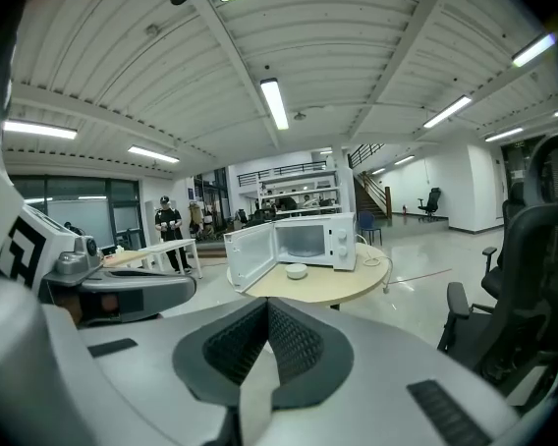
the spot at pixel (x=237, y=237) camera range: 1.9 feet
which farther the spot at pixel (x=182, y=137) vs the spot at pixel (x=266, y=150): the spot at pixel (x=266, y=150)
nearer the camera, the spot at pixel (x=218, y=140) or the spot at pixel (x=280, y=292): the spot at pixel (x=280, y=292)
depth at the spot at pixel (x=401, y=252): 8.3 feet
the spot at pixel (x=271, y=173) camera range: 11.7 feet
